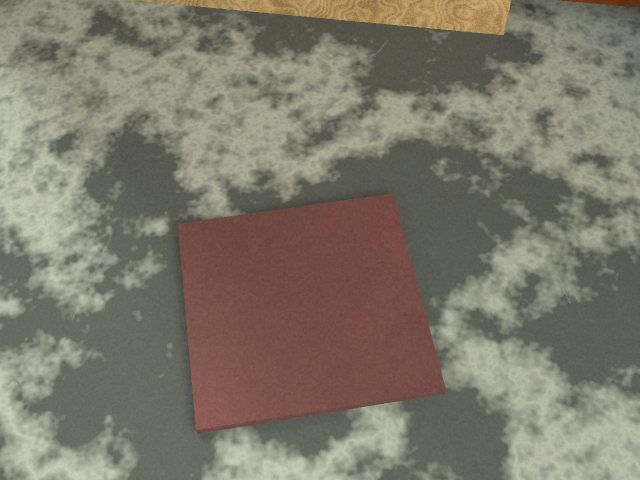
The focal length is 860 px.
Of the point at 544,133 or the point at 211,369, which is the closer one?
the point at 211,369

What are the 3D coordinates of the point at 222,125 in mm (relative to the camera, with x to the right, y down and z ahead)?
(-36, -43, 320)

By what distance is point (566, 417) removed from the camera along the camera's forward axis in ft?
0.830

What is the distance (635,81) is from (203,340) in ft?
0.634

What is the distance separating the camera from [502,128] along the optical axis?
31.7cm

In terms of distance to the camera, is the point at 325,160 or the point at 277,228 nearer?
the point at 277,228

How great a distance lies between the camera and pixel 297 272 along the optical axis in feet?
0.916

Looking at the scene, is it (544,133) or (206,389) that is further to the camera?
(544,133)

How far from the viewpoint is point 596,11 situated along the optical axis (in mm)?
352

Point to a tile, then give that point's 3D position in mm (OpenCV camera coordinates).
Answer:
[303,313], at (-5, 23, 271)

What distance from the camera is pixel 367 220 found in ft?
0.953

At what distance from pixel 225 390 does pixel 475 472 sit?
0.251 feet

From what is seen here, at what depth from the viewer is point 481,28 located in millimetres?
344

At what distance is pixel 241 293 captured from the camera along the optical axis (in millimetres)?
275

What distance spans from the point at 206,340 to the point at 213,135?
87 millimetres

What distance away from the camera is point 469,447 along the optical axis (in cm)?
24.8

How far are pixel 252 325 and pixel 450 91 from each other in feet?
0.409

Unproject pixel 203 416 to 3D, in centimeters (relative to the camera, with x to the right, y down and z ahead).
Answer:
(-3.4, 5.2, 25.2)
